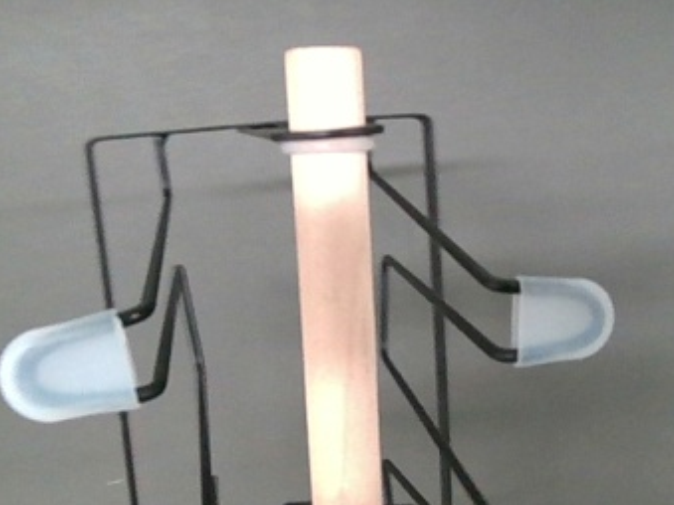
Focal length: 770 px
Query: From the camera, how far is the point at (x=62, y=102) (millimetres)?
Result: 459
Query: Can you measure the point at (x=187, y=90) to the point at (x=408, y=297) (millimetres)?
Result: 178
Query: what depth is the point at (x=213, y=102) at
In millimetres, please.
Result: 458
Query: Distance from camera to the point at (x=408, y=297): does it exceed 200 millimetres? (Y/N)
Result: Y
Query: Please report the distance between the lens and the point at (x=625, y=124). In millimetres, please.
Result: 455
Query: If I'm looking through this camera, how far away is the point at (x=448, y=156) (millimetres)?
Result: 460
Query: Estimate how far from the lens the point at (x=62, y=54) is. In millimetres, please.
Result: 456
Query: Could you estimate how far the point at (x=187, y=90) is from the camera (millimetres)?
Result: 457
